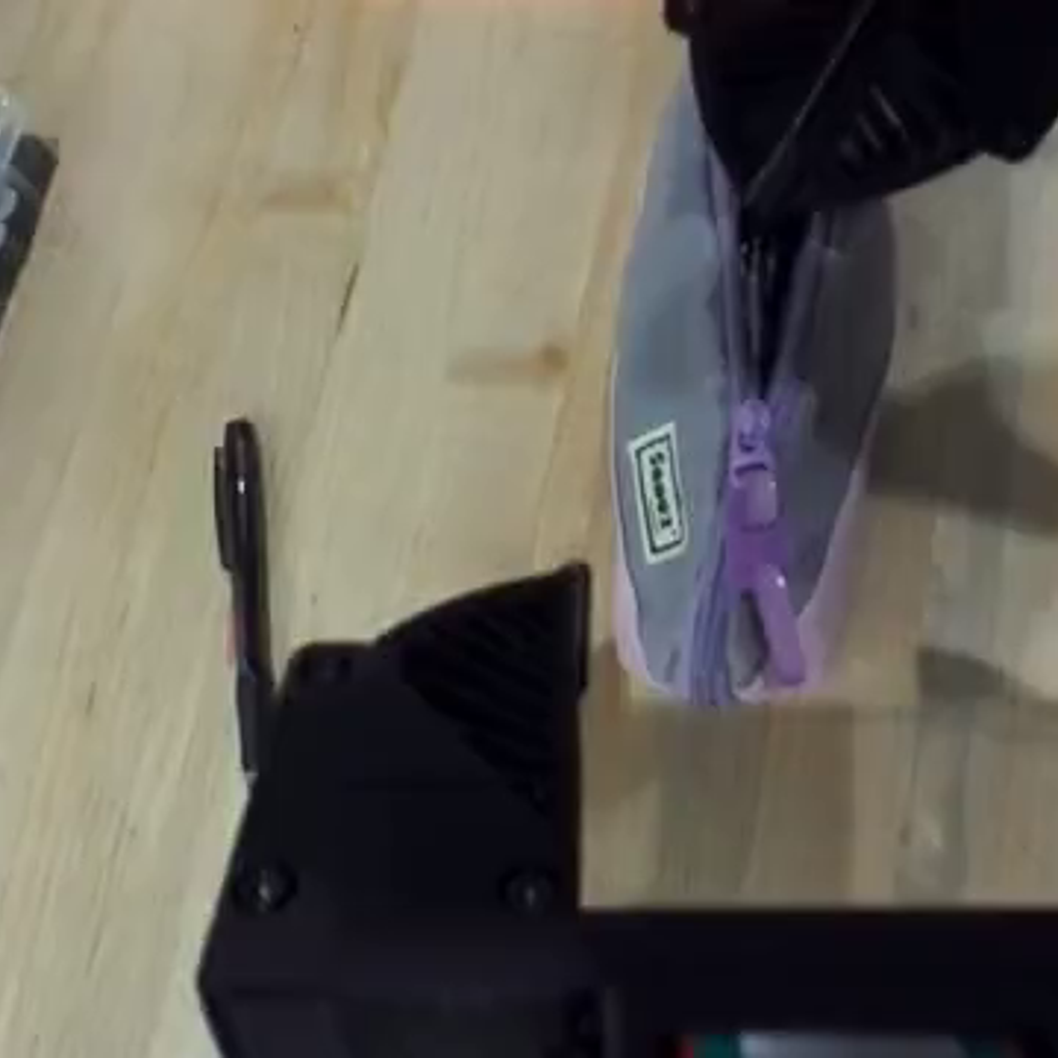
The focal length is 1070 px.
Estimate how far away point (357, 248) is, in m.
0.419
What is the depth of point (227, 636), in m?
0.384
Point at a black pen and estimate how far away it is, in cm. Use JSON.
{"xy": [236, 456], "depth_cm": 39.2}
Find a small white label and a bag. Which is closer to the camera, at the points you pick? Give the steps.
Small white label: at (653, 445), depth ≈ 32.4 cm
Bag: at (753, 310), depth ≈ 29.2 cm
Depths: 29.2 < 32.4
Answer: bag
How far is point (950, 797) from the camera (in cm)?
34.7
